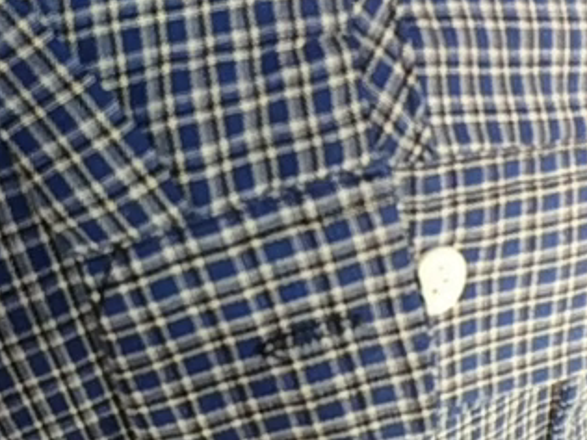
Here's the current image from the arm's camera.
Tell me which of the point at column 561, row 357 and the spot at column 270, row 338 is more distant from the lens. point at column 561, row 357
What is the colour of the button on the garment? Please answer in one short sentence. The button is white.
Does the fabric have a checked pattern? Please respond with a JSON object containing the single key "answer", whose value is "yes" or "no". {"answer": "yes"}
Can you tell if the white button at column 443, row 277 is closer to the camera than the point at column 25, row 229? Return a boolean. False
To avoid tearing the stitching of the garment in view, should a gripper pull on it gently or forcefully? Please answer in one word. Gently
